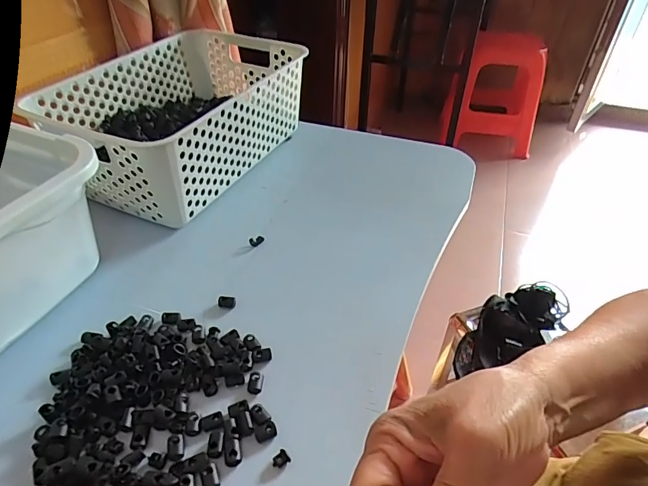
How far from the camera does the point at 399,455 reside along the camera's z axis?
0.694ft

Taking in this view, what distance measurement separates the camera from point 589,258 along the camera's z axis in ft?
6.05

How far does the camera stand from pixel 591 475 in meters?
0.35

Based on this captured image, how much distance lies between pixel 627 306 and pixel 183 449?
336mm

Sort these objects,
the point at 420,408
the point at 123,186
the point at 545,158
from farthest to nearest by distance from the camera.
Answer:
the point at 545,158
the point at 123,186
the point at 420,408

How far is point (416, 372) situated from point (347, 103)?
41.96 inches

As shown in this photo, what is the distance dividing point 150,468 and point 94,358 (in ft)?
0.34

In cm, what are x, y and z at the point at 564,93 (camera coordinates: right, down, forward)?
(102.3, -63.6, 186.7)

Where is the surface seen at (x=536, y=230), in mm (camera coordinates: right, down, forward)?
(884, -52, 1829)

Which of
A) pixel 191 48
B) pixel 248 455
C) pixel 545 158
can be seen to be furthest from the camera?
pixel 545 158

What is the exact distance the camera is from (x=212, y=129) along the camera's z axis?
453mm

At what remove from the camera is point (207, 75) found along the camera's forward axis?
0.66 metres

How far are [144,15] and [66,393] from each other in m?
0.47

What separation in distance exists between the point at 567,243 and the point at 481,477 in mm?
1897

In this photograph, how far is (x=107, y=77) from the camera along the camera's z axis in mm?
533

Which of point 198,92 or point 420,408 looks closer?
point 420,408

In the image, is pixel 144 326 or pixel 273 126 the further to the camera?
pixel 273 126

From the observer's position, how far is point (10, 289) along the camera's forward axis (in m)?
0.34

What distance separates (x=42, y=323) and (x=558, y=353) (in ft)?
1.30

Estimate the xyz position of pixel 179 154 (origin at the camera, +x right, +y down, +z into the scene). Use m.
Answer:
(-0.139, -0.085, 0.420)

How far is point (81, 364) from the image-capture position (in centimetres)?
33.9

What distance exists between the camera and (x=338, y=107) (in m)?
1.70

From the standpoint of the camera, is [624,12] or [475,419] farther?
[624,12]
